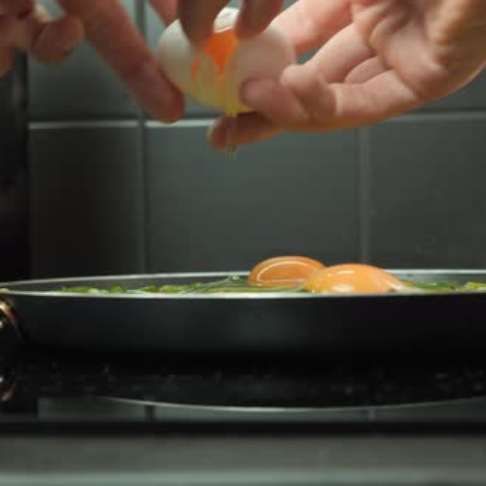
[request] How wide does the hand have to open to take the broken eggshell?
[reply] 0.039 meters
[request] Next: overall length of the raw egg yolk at (352, 280).
[reply] 0.036 meters
[request] Camera-to-raw egg yolk at (352, 280) range?
[reply] 0.613 meters
